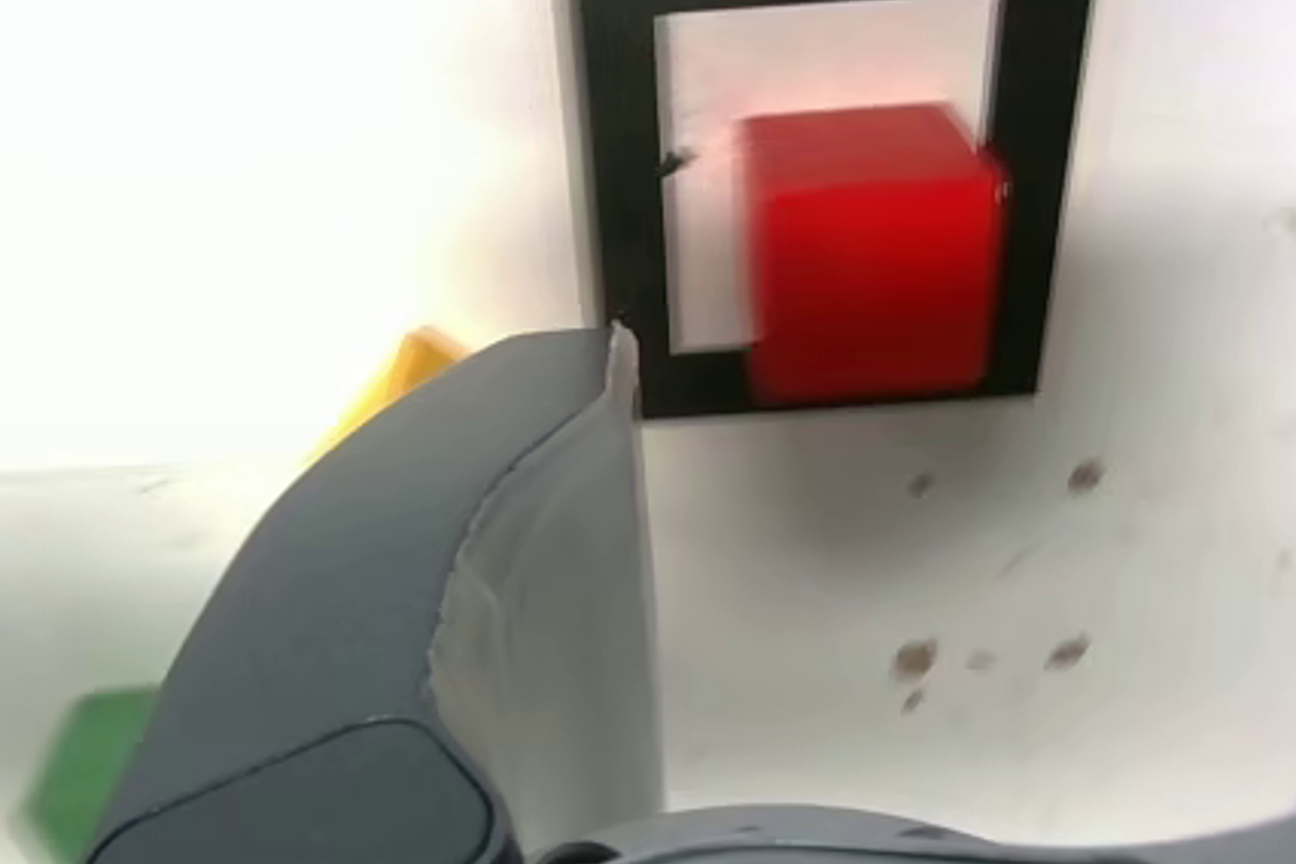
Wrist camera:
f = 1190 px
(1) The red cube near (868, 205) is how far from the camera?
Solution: I'd estimate 20 centimetres.
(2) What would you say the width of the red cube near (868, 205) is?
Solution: Approximately 4 centimetres.
